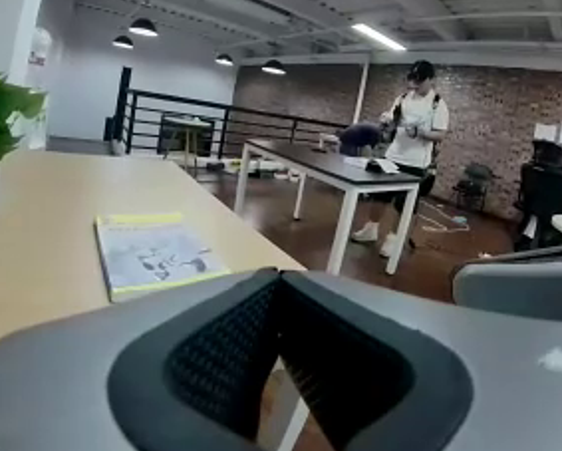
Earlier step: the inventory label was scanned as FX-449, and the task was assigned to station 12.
Does the camera see the surface at column 471, row 203 from a shorter distance than the surface at column 527, row 169? Reply YES or NO.
NO.
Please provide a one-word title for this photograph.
Workspace
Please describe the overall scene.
The scene is an indoor workspace with a brick wall, hanging lamps and a dark railing. A light-coloured desk stands in the foreground, and a person wearing a cap and a light shirt stands beside a dark-topped table with white legs. Chairs and various items are visible in the background.
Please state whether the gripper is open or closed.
The gripper appears closed, with the tips of its fingers meeting.
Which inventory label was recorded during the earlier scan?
The recorded inventory label was FX-449.
Are the camera and the book at column 153, row 253 separated by more than 0.73 ft? Reply YES or NO.
YES.
Of the two, the surface at column 366, row 64 and the surface at column 288, row 102, which one is farther back?
surface at column 288, row 102
